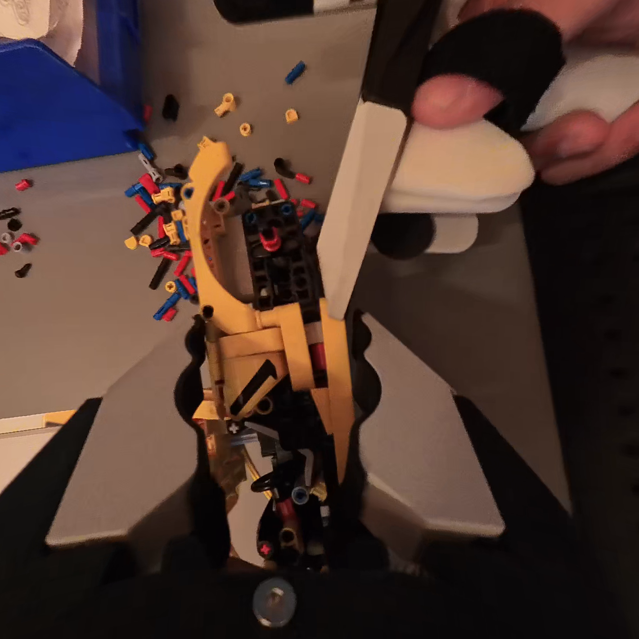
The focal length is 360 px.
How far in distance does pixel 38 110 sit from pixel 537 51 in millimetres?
246

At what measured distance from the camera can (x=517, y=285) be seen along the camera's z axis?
0.823 ft

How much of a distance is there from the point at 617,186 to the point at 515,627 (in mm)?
267

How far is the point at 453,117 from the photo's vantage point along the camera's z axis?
0.12 meters

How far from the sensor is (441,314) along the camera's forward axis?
0.25 metres

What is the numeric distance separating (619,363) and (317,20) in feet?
0.98

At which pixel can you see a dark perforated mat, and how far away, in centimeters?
(623, 384), 22.2 centimeters

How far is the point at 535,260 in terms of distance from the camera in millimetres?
247

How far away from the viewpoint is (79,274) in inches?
9.98

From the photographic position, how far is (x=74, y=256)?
255 millimetres

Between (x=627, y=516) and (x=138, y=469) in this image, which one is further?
(x=627, y=516)

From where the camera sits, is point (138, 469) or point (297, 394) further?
point (297, 394)

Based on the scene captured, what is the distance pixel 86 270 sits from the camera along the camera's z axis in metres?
0.25

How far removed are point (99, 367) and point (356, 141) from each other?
0.23 metres

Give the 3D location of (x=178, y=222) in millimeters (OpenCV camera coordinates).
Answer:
(-101, -67, 253)

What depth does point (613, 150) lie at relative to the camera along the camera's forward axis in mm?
155

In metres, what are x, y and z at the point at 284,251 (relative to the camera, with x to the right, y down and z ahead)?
(-0.014, -0.025, 0.140)
